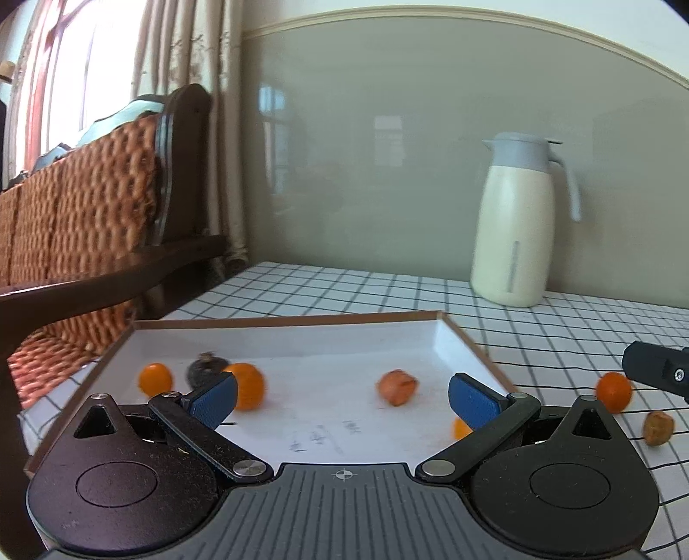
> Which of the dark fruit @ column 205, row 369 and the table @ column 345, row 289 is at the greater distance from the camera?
table
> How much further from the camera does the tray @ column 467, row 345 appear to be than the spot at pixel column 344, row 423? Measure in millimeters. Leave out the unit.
40
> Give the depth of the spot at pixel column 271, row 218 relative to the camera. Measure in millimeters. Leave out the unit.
678
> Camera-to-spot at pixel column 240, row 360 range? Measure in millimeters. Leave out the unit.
312
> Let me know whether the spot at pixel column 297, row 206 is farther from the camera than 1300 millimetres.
no
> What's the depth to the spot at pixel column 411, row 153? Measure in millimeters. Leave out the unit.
558
